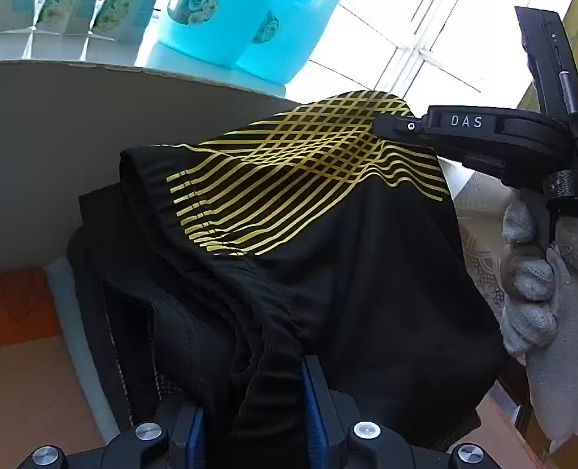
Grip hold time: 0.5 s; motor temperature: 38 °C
How far is the point located at column 320, row 262 from me, looking through this camera?
Answer:
16.3 cm
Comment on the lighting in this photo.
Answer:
Bright light comes through the window in the background, leaving the dark fabric in the foreground with little visible detail.
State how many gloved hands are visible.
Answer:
One gloved hand
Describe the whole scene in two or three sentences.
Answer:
A dark piece of fabric with yellow stripes is held up by a black gripper arm on the right, with more dark fabric bunched beneath it. A grey gloved hand is visible at the right edge, and light blue containers stand behind a grey panel at the top. Bright window panes fill part of the background.
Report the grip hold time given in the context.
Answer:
The grip hold time is 0.5 s.
